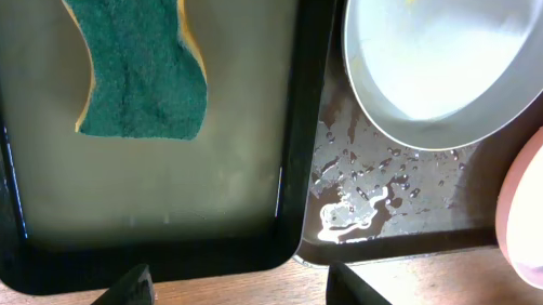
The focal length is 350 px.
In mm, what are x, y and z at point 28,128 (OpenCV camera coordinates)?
(-144, -15, 196)

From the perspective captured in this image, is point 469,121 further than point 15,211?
Yes

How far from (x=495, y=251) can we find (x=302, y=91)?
0.297 m

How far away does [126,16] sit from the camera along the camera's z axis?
0.553ft

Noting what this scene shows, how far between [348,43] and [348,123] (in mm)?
59

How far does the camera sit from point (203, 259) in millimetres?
243

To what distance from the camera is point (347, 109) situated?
261 mm

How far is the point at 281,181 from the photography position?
0.850 feet

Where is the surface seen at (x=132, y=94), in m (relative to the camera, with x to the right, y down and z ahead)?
(-0.075, -0.031, 0.183)

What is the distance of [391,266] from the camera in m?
0.341

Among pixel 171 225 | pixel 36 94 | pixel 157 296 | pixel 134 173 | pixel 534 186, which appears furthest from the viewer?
pixel 534 186

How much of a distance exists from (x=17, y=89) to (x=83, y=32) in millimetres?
62

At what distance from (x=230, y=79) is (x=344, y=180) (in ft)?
0.404

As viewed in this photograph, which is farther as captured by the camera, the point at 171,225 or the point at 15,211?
the point at 171,225

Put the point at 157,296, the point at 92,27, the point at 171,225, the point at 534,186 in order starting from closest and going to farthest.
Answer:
the point at 92,27 < the point at 171,225 < the point at 157,296 < the point at 534,186

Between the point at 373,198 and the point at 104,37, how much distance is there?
0.234m

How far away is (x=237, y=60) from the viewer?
22.2 centimetres

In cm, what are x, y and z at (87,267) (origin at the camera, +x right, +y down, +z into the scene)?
(-12.2, 7.6, 22.0)

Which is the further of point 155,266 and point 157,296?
point 157,296

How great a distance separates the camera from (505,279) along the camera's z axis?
405mm

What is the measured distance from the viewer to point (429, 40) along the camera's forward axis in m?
0.261

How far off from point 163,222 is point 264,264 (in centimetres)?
7.7

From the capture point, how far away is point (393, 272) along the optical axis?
344 millimetres
